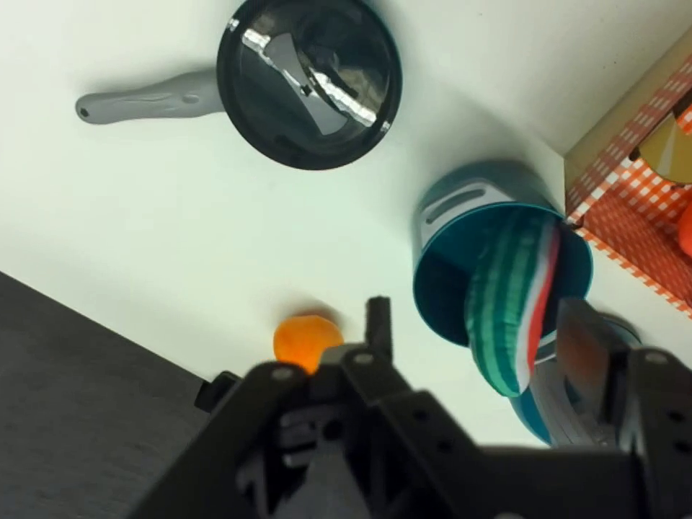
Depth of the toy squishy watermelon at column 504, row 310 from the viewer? Close to 30.4 cm.
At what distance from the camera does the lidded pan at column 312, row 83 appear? Around 31.6 cm.
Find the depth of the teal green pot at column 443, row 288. It's roughly 39.7 cm from the lens.
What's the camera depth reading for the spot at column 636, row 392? I'd say 10.6 cm.
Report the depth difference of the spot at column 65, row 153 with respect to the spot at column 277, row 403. 27.9 cm behind.
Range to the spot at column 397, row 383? That's 11.3 cm.
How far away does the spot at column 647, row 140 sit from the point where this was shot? About 26.1 cm from the camera.
